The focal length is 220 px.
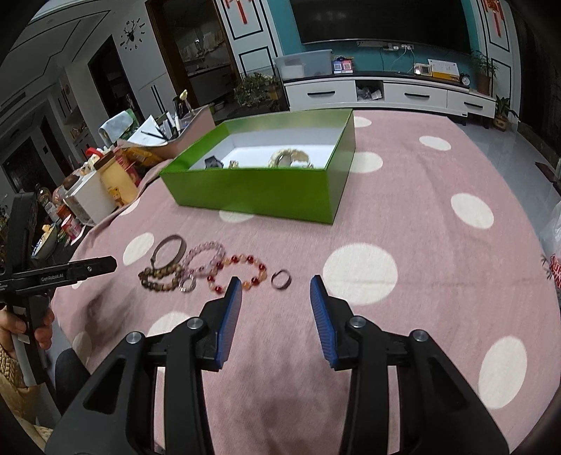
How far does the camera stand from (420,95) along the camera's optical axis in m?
1.230

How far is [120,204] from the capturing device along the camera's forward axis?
16.69 inches

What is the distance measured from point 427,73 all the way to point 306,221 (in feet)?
6.948

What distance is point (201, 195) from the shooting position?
0.994 ft

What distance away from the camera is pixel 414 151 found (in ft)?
1.018

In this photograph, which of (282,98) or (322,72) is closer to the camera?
(322,72)

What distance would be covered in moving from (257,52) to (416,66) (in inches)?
59.80

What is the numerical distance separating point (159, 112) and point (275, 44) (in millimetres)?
1849

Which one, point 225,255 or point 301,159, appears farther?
point 301,159

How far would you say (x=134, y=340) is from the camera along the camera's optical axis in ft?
0.200

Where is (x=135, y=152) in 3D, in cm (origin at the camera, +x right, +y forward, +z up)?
(-37.9, 46.0, 20.0)

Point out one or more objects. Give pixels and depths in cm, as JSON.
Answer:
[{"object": "green box", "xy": [259, 189], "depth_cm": 24.3}]

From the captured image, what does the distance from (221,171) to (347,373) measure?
243 millimetres

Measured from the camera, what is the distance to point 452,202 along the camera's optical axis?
0.214m

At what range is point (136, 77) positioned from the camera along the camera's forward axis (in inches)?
76.78

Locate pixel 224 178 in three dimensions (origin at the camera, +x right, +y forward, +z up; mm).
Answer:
(-64, 253, 59)

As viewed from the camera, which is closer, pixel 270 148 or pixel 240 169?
pixel 240 169

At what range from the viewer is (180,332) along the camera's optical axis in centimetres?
7.0
